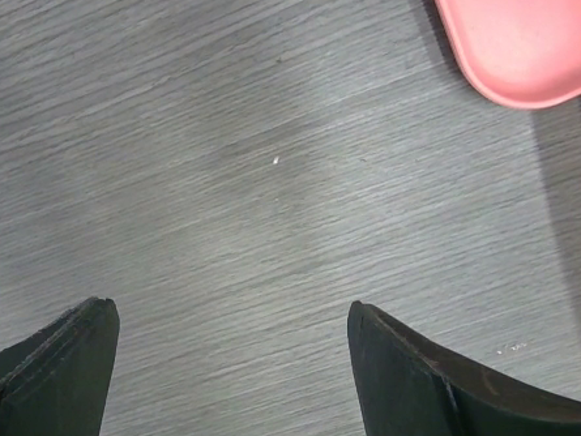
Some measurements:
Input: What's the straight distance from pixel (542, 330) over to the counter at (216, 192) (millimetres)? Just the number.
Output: 180
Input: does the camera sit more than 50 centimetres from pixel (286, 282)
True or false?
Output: False
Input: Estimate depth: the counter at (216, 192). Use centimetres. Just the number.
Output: 24.4
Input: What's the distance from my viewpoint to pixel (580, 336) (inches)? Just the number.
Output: 10.7
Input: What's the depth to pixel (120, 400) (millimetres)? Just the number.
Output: 273
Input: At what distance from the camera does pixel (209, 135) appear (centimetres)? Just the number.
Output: 23.6
